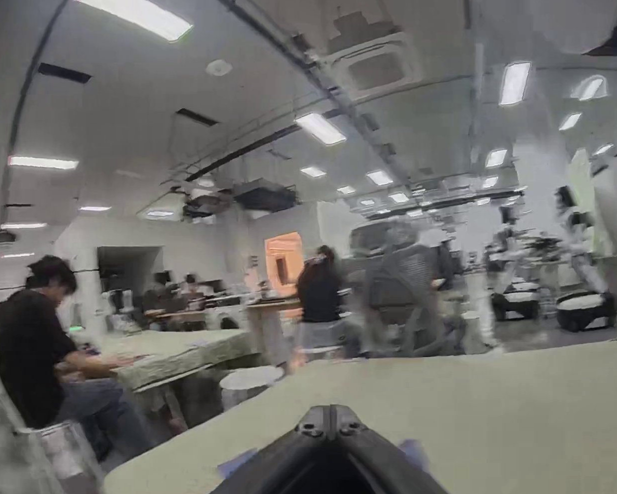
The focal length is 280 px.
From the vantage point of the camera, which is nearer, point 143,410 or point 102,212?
point 143,410

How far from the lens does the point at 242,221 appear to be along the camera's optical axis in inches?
316.63

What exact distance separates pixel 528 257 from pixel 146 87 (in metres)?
6.764

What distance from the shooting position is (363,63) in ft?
9.328

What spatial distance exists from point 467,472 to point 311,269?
153.9cm

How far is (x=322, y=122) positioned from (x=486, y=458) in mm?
4667

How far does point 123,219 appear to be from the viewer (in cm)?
593.1

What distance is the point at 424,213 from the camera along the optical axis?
24.903 ft

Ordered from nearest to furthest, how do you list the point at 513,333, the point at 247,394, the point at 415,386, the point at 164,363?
the point at 415,386
the point at 247,394
the point at 164,363
the point at 513,333

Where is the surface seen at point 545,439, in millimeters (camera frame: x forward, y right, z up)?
(370, 516, -398)

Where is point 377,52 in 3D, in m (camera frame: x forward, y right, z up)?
(2.665, 0.708, 2.180)

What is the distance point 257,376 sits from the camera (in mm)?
1334

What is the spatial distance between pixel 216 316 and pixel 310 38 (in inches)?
187.75

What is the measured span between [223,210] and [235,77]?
3990 mm

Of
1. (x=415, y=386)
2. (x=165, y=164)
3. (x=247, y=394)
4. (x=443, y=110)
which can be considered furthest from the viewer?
(x=165, y=164)

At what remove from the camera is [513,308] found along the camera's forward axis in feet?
9.744

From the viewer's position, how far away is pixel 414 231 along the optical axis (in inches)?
49.89

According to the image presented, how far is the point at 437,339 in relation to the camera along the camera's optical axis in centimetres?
129.3

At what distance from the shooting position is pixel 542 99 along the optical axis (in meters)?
4.213

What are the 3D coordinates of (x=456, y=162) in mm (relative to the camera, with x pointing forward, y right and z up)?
(7612, 4356, 2647)

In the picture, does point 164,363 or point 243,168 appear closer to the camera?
point 164,363

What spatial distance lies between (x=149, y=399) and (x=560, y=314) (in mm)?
3678

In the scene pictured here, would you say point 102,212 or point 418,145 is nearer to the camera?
point 102,212
